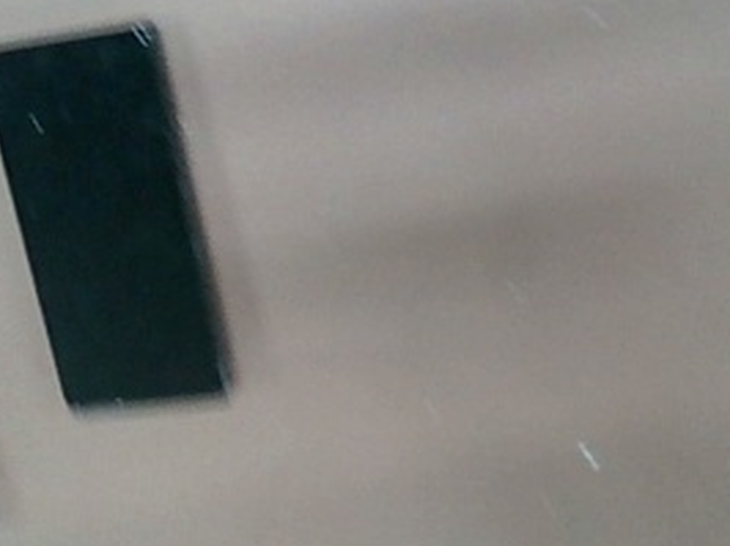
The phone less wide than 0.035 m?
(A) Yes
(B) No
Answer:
B
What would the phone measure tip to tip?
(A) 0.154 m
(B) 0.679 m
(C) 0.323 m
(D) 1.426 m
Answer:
A
